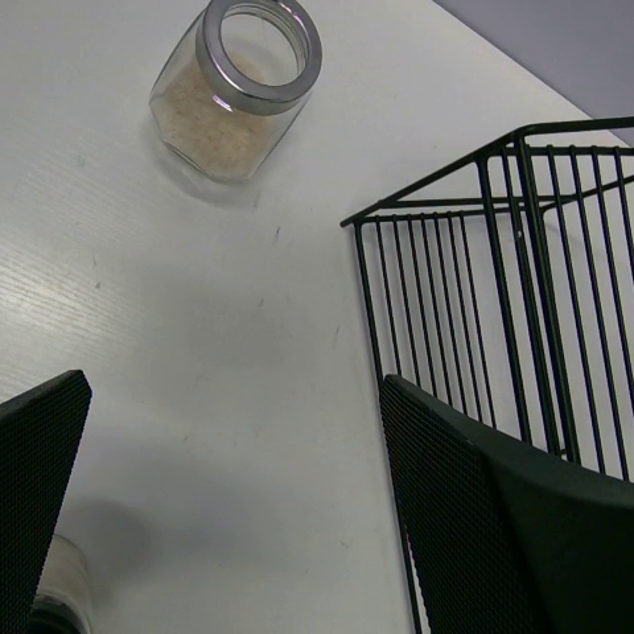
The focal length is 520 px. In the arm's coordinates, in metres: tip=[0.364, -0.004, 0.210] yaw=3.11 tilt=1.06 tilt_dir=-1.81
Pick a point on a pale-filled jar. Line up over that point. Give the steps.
Pale-filled jar: at (234, 90)
Where the gripper would land: (140, 388)
Offset right in the picture ≈ 0.027 m
Offset up in the picture ≈ 0.151 m
Picture right, in the arm's axes = (cos(yaw), sin(yaw)) = (cos(3.11), sin(3.11)) = (-1.000, 0.032)
Picture up, in the arm's axes = (-sin(yaw), cos(yaw)) = (-0.032, -1.000)
Move = offset right * picture right + offset up * picture up = 0.027 * (-1.000, 0.032) + 0.151 * (-0.032, -1.000) = (-0.032, -0.150) m
New position = tip + move = (0.364, -0.004) + (-0.032, -0.150) = (0.332, -0.154) m
Length of the move = sqrt((-0.032)^2 + (-0.150)^2) = 0.153 m
Lined up before the move (within 0.02 m)? 0.153 >= 0.02, so no
